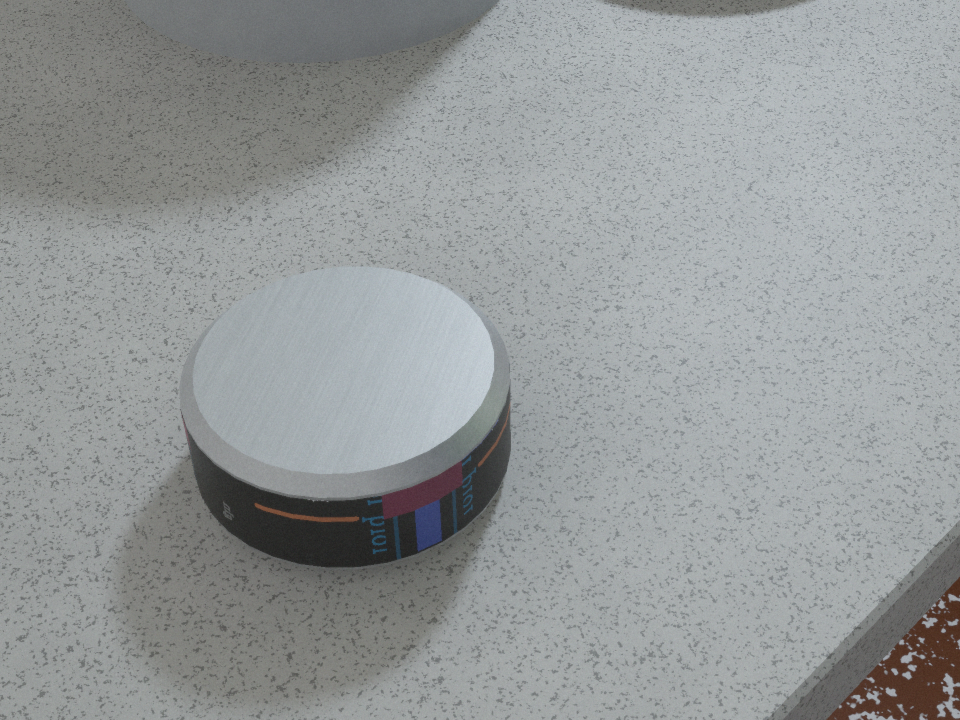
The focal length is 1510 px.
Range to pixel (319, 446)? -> Approx. 14 inches
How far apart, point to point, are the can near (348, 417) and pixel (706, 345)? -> Approx. 5 inches
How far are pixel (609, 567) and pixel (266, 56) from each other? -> Approx. 10 inches
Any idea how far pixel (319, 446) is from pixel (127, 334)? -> Approx. 4 inches
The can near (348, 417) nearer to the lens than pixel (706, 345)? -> Yep
